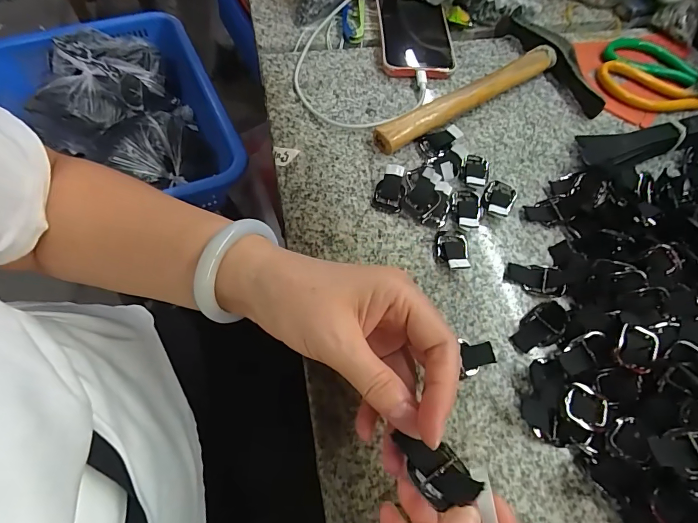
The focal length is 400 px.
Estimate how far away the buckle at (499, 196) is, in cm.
33.5
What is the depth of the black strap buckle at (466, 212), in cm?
32.6
